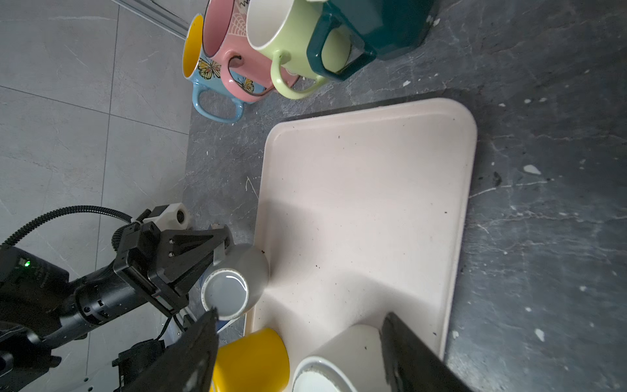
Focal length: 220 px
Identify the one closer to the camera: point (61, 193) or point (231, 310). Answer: Of the two, point (61, 193) and point (231, 310), the one nearest the camera is point (231, 310).
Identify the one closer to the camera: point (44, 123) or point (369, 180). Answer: Of the two, point (44, 123) and point (369, 180), the one nearest the camera is point (369, 180).
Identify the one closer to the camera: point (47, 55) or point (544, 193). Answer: Of the two, point (47, 55) and point (544, 193), the one nearest the camera is point (544, 193).
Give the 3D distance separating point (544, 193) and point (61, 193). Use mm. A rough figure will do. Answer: Straight-line distance, point (544, 193) to point (61, 193): 845 mm.
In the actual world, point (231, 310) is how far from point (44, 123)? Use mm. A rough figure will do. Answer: The actual distance between point (231, 310) and point (44, 123) is close to 633 mm.
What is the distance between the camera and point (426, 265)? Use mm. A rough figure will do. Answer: Point (426, 265) has a depth from the camera of 194 mm.
